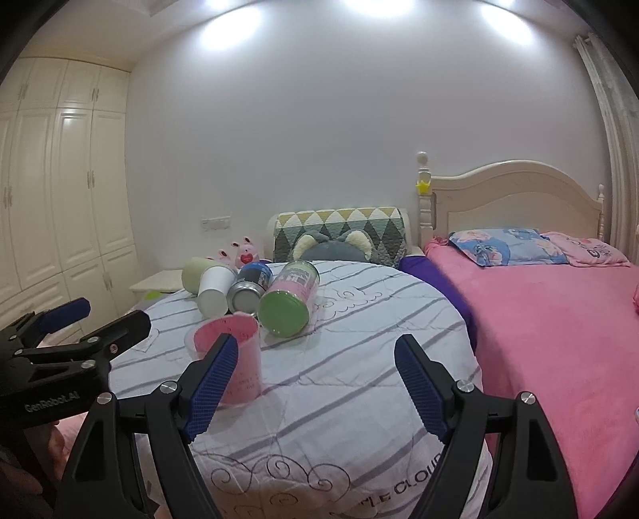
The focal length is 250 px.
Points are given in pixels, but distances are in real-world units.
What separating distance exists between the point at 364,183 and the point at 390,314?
1.091 meters

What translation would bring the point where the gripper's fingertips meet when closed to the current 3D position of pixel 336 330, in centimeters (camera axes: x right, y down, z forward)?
(2.6, 3.5, 17.6)

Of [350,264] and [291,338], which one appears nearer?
[291,338]

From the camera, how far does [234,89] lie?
117.4 cm

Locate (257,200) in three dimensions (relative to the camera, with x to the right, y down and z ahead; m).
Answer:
(-0.345, -0.437, 1.405)

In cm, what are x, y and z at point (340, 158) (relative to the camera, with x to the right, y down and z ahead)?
(13.5, -62.7, 123.4)

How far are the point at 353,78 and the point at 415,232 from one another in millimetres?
960

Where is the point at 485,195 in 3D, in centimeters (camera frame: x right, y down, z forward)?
(96.1, -44.3, 109.5)

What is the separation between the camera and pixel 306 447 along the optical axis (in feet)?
0.477

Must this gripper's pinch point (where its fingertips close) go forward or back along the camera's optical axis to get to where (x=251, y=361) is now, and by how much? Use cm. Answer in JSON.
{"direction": "forward", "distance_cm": 6.3}

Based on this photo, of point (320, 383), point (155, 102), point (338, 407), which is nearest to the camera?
point (338, 407)

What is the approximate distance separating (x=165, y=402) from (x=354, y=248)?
3.433 feet

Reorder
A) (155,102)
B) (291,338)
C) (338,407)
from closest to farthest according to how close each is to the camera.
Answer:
(338,407)
(291,338)
(155,102)

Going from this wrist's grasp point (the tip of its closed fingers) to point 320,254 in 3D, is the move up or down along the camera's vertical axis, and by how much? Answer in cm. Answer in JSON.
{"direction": "up", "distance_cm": 12.2}

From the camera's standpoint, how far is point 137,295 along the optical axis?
1416mm

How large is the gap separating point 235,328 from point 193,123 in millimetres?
1681

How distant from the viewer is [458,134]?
104.6 centimetres

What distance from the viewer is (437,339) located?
0.821ft

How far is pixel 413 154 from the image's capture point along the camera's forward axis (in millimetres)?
1145

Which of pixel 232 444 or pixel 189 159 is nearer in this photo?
pixel 232 444

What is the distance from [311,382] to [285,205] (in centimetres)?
128.0

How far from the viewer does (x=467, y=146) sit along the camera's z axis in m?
1.056

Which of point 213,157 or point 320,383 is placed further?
point 213,157

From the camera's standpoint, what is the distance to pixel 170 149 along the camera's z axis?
1.388 metres

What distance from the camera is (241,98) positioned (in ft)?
3.913

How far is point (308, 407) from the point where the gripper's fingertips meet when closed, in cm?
9.4

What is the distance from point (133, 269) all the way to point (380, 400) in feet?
7.380
